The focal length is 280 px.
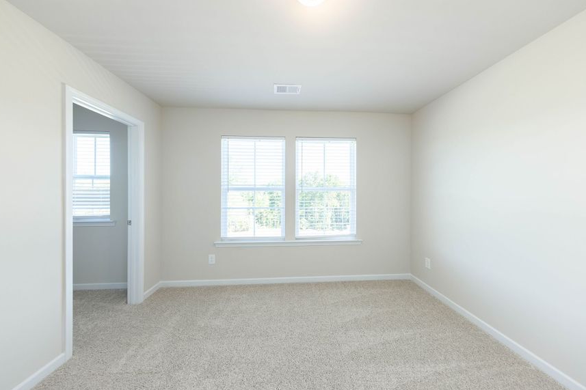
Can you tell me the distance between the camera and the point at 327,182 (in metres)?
4.06

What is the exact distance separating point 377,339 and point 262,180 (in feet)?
7.97

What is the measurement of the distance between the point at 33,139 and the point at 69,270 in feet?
3.32

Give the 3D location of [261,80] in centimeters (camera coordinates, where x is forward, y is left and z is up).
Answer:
(288, 32, 119)

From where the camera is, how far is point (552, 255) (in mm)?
1977

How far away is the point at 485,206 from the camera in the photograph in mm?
2628

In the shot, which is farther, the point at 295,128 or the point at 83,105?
the point at 295,128

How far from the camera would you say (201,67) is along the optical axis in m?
2.57

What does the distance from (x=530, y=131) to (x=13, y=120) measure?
3607 millimetres

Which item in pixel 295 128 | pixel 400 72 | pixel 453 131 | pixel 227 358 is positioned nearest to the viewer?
pixel 227 358

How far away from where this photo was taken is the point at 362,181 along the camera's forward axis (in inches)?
160

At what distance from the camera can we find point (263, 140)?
156 inches

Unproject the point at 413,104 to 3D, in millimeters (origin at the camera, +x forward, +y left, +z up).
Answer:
(3651, -1601, 1200)

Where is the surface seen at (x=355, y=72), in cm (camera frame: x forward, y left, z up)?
(264, -60, 118)

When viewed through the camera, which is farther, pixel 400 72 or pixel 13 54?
pixel 400 72

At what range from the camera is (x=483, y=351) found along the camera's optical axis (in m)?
2.28

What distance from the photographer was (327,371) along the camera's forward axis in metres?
2.05

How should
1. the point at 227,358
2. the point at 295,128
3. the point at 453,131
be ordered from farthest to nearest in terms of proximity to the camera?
the point at 295,128
the point at 453,131
the point at 227,358

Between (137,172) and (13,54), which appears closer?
(13,54)

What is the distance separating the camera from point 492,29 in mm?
1930

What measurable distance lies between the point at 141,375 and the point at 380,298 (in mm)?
2567

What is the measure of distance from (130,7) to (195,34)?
0.41 metres

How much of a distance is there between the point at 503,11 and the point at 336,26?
3.44ft
